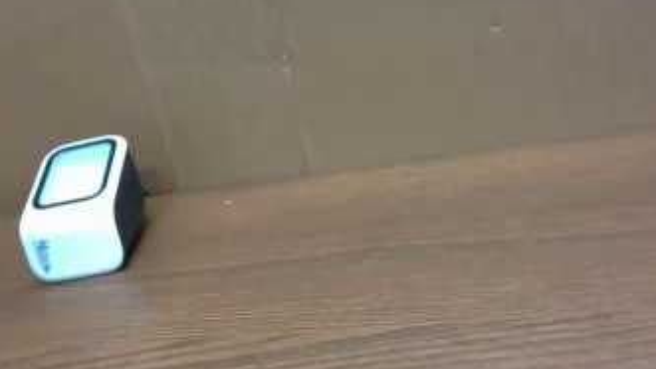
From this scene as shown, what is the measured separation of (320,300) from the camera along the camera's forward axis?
456 millimetres

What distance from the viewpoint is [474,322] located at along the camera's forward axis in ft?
1.310

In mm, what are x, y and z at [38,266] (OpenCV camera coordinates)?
(-257, 73, 554)

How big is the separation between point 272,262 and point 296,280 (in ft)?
0.133

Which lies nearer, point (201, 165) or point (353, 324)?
point (353, 324)

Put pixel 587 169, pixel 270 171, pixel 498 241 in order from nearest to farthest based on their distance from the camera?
pixel 498 241 < pixel 587 169 < pixel 270 171

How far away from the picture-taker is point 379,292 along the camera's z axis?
449 mm

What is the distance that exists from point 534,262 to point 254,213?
0.879 feet

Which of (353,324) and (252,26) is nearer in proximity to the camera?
(353,324)

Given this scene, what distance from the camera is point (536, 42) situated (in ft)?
1.896

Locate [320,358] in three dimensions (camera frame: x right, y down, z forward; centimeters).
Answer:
(-0.5, 10.8, 39.6)

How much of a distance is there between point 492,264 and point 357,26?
260mm

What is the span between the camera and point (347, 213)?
0.568 metres

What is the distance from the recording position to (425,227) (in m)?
0.518

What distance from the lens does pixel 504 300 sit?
41.2cm

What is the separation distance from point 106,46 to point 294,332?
378mm

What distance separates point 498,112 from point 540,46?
68mm

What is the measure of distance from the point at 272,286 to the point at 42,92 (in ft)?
1.223

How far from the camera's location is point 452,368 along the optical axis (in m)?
0.366

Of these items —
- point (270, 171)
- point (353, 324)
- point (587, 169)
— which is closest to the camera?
point (353, 324)

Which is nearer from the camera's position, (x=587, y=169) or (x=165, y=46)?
(x=587, y=169)

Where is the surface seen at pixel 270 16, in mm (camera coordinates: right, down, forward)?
(-54, -155, 601)

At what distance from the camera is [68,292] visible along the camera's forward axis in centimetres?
54.4
